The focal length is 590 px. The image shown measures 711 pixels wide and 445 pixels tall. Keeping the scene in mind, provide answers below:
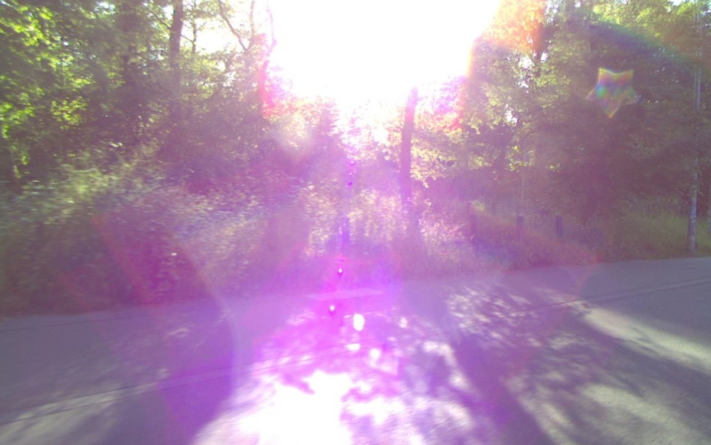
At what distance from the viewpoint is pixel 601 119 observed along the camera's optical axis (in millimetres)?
15796

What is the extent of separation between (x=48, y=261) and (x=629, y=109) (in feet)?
40.8

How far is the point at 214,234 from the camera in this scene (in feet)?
27.1

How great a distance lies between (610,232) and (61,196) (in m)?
12.2

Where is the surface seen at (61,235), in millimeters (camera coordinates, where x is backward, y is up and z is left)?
(-6659, -149, 3361)

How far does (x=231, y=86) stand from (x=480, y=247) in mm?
13053

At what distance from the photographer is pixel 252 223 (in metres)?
8.13

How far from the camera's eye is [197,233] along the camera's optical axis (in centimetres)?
784

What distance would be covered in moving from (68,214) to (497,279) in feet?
21.8

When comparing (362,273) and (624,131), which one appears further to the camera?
(624,131)

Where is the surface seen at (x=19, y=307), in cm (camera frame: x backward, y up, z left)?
(-636, -89, 366)

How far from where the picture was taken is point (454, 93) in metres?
15.2

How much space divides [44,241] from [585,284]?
7.94m

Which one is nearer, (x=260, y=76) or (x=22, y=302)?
(x=22, y=302)

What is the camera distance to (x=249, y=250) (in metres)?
8.44

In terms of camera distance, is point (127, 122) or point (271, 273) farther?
point (127, 122)

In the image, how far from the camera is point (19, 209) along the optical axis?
7023 millimetres

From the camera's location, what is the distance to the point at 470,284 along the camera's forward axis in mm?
9333

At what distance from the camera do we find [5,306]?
20.6 ft

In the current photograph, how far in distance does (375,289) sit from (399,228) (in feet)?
5.39

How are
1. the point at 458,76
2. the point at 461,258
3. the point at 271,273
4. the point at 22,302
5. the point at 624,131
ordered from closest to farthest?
the point at 22,302 → the point at 271,273 → the point at 461,258 → the point at 458,76 → the point at 624,131

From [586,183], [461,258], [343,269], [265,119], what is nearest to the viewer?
[343,269]

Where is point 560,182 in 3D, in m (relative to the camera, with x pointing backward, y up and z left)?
(-14.74, 0.97, -5.13)
